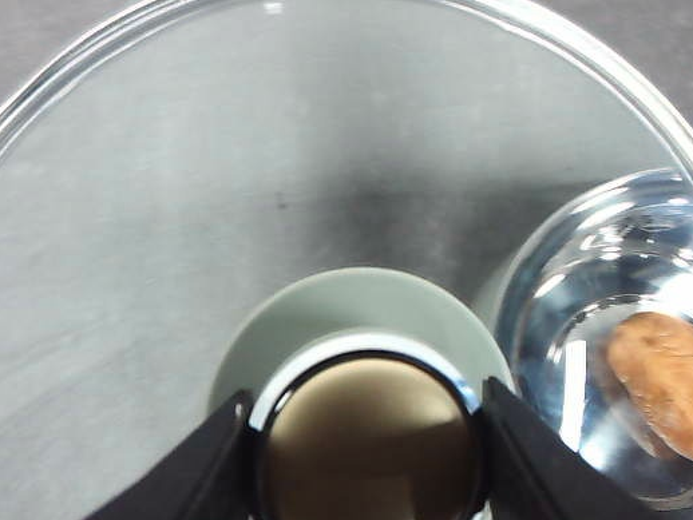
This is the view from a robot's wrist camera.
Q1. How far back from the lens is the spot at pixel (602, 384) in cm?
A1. about 39.6 cm

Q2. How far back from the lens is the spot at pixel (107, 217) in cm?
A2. about 50.5 cm

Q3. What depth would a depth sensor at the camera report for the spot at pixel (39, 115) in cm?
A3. about 16.0 cm

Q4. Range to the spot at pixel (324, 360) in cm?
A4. about 10.7 cm

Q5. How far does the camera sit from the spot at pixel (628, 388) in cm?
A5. about 37.0 cm

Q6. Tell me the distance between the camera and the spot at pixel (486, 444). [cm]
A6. about 11.1 cm

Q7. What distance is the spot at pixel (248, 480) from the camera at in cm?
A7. about 11.1 cm

